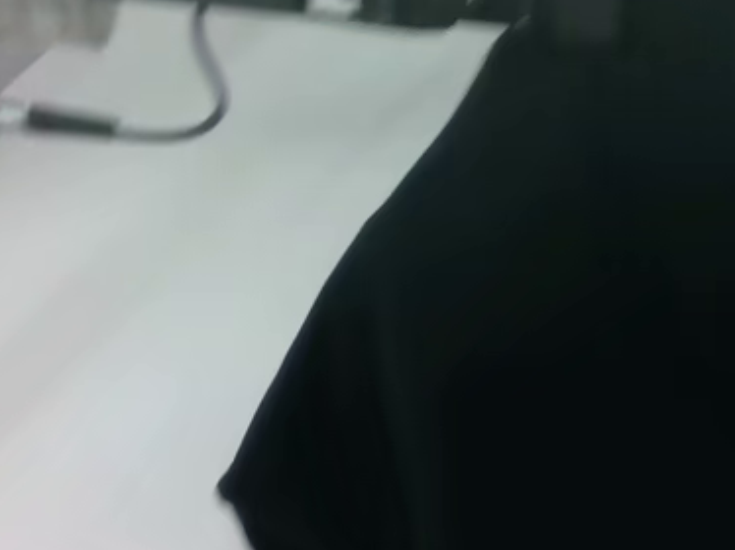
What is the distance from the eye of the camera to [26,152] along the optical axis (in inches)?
25.18

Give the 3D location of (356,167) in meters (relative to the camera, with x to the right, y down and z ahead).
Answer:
(-0.004, -0.041, 0.459)

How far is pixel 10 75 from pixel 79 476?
0.418 meters

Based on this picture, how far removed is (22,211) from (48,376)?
0.141 m

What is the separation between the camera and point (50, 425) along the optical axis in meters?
0.456

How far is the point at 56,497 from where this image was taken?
425 mm

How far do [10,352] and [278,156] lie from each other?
0.452 ft

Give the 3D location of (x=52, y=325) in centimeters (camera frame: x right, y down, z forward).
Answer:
(-13.0, 2.1, 50.4)

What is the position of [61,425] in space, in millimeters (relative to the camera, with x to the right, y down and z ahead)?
(-113, 56, 452)

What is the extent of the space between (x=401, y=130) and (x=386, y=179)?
0.027 metres

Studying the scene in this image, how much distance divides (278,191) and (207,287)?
49mm

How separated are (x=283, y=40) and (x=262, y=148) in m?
0.082

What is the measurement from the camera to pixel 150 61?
0.632 m

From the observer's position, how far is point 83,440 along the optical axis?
437 mm

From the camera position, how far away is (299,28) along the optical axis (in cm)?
56.6

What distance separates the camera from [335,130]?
48.5cm

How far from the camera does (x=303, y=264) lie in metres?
0.437

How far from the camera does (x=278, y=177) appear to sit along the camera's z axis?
48.5 cm
